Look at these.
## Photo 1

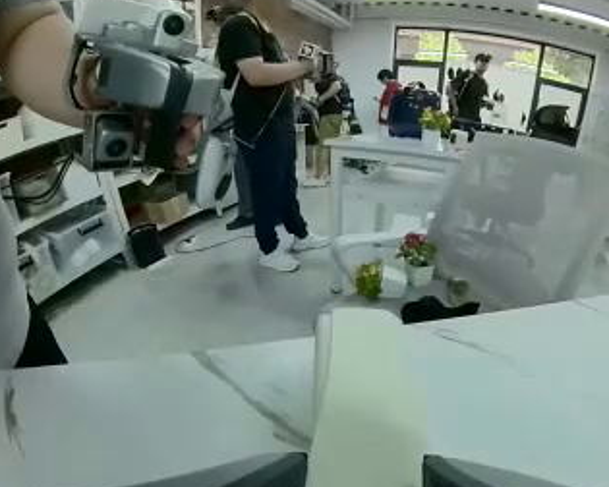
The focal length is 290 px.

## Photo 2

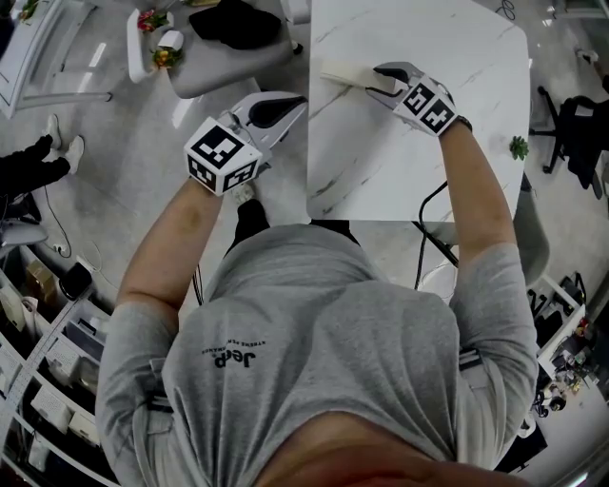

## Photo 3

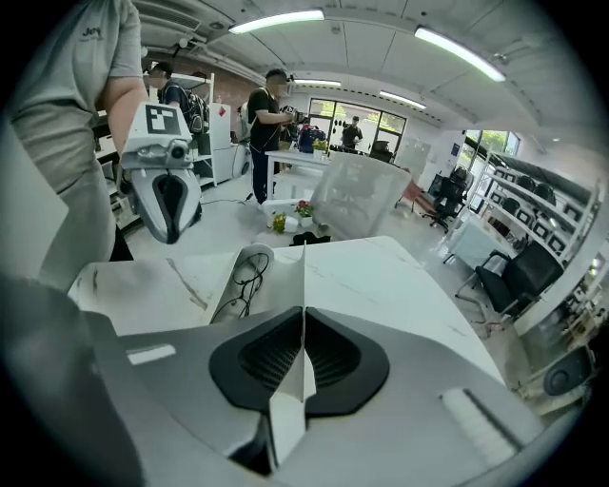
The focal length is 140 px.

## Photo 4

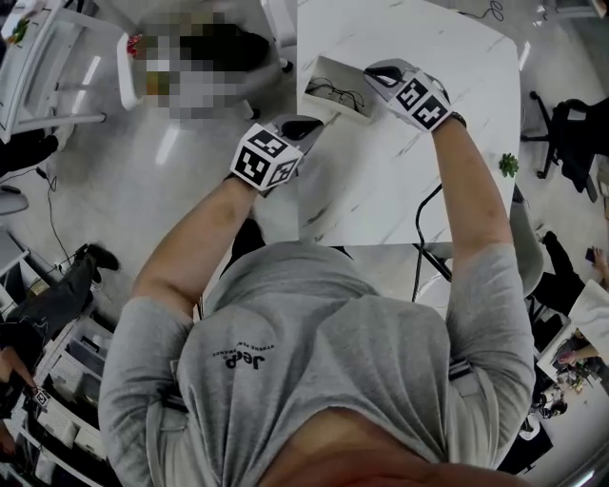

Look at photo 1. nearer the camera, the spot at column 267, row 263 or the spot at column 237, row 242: the spot at column 267, row 263
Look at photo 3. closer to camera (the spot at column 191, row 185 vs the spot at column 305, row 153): the spot at column 191, row 185
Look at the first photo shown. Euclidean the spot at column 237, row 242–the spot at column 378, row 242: 68 in
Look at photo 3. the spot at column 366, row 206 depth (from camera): 23 in
